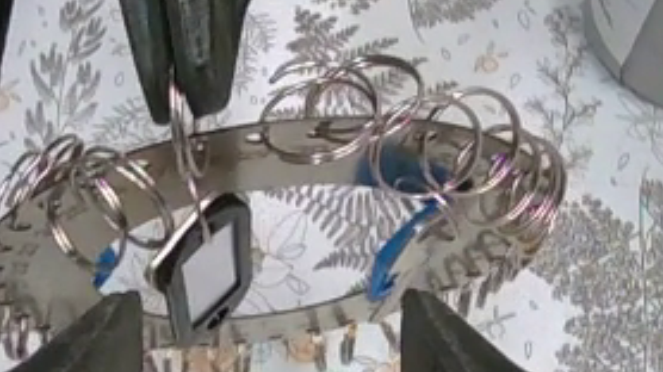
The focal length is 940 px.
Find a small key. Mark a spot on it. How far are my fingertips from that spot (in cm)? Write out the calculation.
Where the fingertips would meet: pixel (268, 312), depth ≈ 14.9 cm
Small key: pixel (206, 265), depth ≈ 17.3 cm
Forward = object depth − fingertip depth = 17.3 − 14.9 = 2.4 cm
Right of the fingertips ≈ -1.2 cm
Down from the fingertips ≈ -0.5 cm
Distance = √(forward² + right² + down²) = √(2.4² + (-1.2)² + (-0.5)²) = 2.7 cm
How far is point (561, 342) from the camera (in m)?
0.39
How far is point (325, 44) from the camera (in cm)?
46.2
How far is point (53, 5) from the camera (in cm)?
48.6
